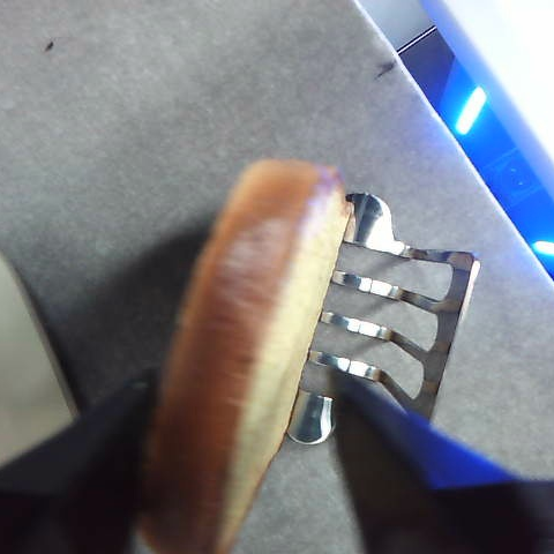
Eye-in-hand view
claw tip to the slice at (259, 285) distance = 5cm
